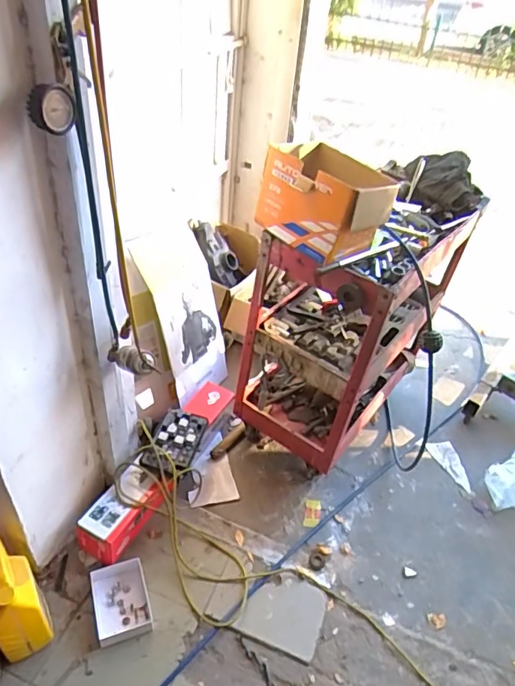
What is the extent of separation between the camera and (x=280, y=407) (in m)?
1.794

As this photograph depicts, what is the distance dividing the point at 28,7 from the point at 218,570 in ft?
4.450

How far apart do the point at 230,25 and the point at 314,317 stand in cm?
122.2

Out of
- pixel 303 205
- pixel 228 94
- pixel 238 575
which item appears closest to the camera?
pixel 303 205

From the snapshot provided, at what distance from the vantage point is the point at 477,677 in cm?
130.9

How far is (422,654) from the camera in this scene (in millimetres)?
1344

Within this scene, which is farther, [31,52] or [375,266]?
[375,266]

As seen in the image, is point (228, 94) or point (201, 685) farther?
point (228, 94)

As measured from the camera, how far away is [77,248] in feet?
3.539

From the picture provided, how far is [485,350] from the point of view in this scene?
232.4 centimetres

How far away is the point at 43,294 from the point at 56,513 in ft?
2.007

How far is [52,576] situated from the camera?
139.7 cm

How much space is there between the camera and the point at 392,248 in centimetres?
138.0

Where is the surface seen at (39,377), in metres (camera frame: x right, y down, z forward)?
(-0.469, 0.075, 1.102)

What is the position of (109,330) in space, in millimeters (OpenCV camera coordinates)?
(-341, -29, 1183)

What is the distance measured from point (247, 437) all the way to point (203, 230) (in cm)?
92.9

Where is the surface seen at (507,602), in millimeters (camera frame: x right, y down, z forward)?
(712, 738, 1457)

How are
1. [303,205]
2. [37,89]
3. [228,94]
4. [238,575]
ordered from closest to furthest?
[37,89] < [303,205] < [238,575] < [228,94]

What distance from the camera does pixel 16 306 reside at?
0.975 meters

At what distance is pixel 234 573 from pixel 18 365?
2.779 feet

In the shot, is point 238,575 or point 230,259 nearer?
point 238,575

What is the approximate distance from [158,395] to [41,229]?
908mm

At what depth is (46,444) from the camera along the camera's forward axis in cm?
119.7
